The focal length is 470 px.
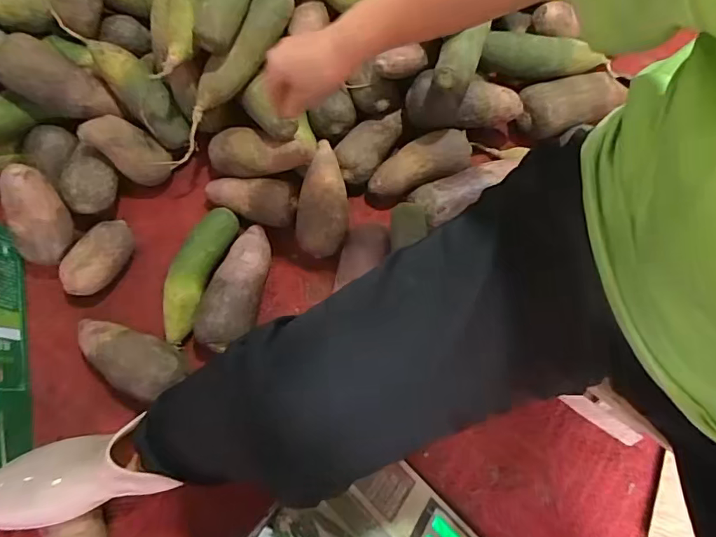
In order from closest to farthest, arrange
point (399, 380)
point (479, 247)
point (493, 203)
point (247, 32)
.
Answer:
point (399, 380) < point (479, 247) < point (493, 203) < point (247, 32)

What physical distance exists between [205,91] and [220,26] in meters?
0.085

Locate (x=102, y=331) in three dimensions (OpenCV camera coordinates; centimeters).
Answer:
(-33.8, 8.4, 62.5)

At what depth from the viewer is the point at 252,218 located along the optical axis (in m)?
0.684

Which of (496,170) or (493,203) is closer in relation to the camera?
(493,203)

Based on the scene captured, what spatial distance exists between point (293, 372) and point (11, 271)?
0.605 meters

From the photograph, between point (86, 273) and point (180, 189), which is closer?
point (86, 273)

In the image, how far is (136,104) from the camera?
0.668 meters

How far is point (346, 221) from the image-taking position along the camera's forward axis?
66.1 cm

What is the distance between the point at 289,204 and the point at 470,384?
435 mm

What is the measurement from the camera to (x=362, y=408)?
0.910 feet

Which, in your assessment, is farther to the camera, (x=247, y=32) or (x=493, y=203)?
(x=247, y=32)

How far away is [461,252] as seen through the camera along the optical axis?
1.095ft

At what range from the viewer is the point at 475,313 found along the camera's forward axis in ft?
1.002

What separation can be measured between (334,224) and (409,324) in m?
0.373

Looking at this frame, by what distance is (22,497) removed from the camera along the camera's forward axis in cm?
51.0

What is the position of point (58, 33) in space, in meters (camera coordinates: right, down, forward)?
(-0.439, -0.345, 0.693)

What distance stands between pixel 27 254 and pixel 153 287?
167 millimetres

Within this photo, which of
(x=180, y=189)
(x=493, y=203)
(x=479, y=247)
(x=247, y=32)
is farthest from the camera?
(x=180, y=189)

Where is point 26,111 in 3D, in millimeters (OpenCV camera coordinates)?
(-461, -218, 657)

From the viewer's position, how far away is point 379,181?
689 millimetres

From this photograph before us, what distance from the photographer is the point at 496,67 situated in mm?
701

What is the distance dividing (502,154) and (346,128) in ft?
0.800
